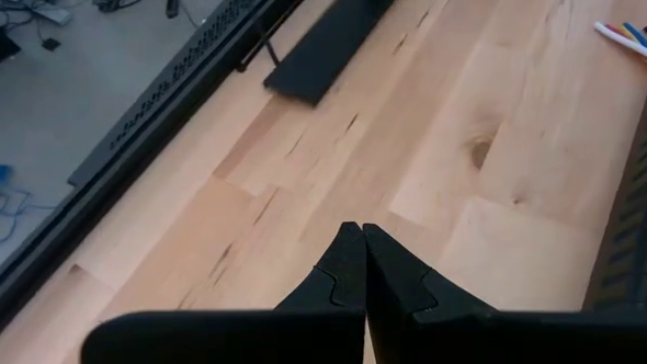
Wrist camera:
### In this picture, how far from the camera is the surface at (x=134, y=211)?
26.7 centimeters.

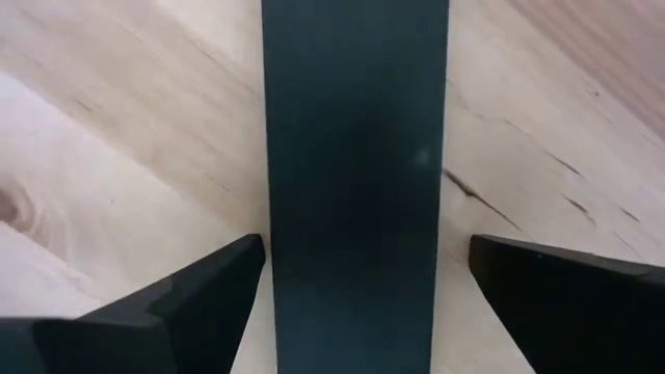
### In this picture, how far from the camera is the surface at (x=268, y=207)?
8.6 centimeters.

